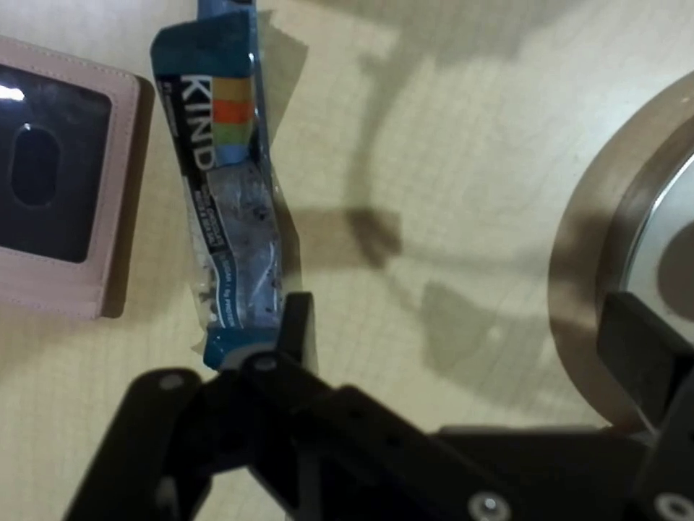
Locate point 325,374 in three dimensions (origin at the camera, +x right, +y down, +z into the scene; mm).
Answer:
(-11, 58, 270)

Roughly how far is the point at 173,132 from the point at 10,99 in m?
0.076

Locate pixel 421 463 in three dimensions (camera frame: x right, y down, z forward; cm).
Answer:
(1.1, 3.0, 7.8)

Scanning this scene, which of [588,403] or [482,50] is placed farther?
[588,403]

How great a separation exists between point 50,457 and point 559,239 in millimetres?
284

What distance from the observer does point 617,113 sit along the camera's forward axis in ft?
0.759

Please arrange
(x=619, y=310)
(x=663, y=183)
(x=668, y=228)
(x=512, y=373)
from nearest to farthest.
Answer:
(x=619, y=310) < (x=663, y=183) < (x=668, y=228) < (x=512, y=373)

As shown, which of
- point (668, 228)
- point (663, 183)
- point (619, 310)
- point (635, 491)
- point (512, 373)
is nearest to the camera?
point (635, 491)

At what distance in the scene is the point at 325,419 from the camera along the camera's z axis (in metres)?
0.089

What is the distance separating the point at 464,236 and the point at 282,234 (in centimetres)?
8.6

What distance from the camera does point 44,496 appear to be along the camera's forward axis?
0.960 ft

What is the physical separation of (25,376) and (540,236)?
263 mm

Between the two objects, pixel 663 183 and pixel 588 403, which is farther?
pixel 588 403

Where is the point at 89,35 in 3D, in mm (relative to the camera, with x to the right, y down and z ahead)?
(-107, -93, 224)

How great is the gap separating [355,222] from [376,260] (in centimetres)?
2.1

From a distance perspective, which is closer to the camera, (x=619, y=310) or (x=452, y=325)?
(x=619, y=310)

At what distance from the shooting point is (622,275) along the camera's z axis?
0.227 metres

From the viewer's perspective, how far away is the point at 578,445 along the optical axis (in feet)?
0.302

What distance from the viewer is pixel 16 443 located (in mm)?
283

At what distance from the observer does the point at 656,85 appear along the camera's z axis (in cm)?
22.8

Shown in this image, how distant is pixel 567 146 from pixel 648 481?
19.1cm

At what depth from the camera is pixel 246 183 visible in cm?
22.7

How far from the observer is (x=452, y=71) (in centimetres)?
22.7
